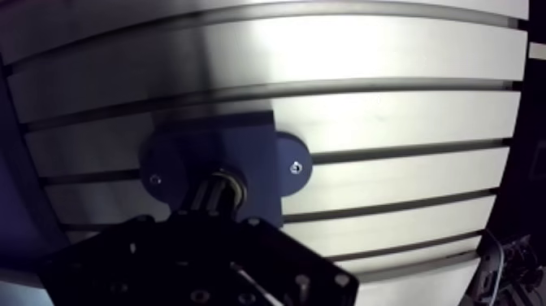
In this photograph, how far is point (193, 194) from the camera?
15.9cm

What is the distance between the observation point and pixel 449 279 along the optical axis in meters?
0.27

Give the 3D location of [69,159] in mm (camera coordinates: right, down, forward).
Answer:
(-156, -2, 207)

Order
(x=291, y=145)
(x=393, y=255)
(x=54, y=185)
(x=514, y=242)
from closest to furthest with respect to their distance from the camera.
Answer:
(x=291, y=145)
(x=54, y=185)
(x=393, y=255)
(x=514, y=242)

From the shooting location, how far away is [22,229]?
9.18 inches

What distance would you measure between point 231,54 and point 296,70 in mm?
40

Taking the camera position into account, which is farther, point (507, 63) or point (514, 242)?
point (514, 242)

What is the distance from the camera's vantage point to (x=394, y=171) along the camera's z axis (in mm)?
218

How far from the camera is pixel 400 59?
0.18 m

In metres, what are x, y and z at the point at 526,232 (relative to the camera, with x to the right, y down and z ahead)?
(1.622, 0.449, 1.437)

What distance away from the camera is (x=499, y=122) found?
200 mm

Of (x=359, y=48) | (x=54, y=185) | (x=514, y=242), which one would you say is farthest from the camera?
(x=514, y=242)

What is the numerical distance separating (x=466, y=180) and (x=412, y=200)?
0.172 feet

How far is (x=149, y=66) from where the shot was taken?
178mm

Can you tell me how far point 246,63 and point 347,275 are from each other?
5.26 inches

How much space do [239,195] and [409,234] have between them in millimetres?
161

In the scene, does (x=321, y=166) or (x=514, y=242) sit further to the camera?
(x=514, y=242)

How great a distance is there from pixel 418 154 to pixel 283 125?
10.5cm

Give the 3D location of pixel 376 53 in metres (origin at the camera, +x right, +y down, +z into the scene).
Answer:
(0.067, -0.067, 0.178)

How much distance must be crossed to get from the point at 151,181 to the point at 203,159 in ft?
0.17

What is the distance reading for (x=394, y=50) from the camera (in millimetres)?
177

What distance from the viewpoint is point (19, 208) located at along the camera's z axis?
0.22 meters
